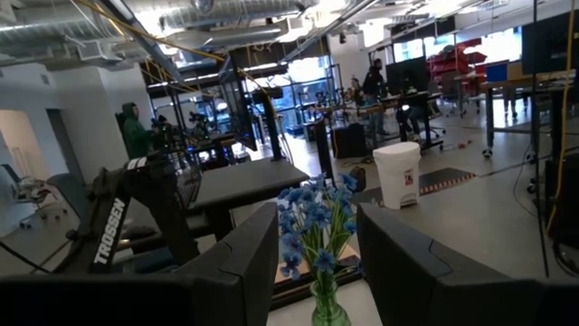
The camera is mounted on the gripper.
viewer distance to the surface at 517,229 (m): 2.22
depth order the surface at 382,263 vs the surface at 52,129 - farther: surface at 52,129
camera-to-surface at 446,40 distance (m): 5.26
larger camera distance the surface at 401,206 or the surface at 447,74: surface at 447,74
